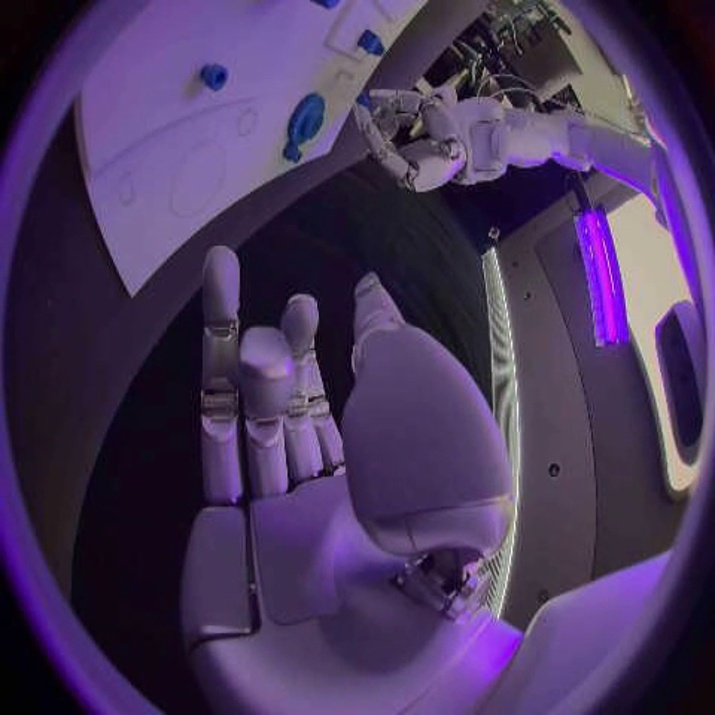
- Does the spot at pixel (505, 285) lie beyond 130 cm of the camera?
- yep
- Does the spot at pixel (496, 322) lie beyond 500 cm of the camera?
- nope
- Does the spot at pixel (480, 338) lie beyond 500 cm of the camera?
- nope
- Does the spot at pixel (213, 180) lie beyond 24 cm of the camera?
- nope
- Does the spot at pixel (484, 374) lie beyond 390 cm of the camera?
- nope
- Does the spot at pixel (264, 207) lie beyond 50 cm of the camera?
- nope
